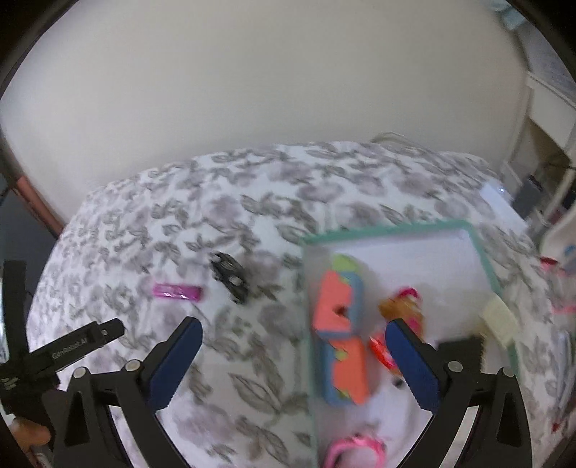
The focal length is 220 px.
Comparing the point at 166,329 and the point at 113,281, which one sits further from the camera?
the point at 113,281

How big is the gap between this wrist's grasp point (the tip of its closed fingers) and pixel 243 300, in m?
0.120

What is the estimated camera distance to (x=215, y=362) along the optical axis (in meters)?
0.209

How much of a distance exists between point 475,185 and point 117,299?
25.74 inches

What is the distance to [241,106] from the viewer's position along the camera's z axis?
375 millimetres

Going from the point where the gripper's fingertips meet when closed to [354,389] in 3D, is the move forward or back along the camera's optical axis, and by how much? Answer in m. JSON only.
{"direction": "forward", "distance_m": 0.030}

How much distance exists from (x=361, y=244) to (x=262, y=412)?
0.215 meters

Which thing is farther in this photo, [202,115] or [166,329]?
[202,115]

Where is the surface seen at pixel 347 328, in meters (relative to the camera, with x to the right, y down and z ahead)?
(0.046, 0.061, 0.171)

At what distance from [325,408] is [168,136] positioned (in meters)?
0.613

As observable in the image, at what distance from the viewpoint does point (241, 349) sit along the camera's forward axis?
0.215 metres

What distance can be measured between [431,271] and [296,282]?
0.163 metres

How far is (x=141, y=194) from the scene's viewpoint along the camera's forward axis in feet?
1.383

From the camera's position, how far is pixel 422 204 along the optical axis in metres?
0.284

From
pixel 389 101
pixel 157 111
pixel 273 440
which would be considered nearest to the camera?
pixel 273 440

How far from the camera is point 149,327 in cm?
24.1

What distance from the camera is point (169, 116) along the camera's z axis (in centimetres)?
39.2

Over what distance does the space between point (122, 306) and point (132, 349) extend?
0.251 ft

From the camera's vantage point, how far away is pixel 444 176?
1.025 feet

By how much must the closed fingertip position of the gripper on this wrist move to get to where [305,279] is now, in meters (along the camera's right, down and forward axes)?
(0.014, -0.008, 0.112)

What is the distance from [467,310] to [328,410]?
0.619 feet

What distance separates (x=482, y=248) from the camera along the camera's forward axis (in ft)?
0.654

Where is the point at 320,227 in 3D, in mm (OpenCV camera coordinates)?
(37, -35, 286)

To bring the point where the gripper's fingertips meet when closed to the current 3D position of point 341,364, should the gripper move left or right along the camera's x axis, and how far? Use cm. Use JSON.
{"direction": "right", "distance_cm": 4.2}

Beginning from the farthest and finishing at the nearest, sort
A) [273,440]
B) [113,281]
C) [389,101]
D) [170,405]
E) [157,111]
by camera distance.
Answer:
[157,111]
[389,101]
[113,281]
[170,405]
[273,440]

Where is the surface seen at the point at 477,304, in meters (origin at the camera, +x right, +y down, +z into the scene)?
(0.221, 0.060, 0.190)

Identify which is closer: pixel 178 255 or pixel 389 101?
pixel 178 255
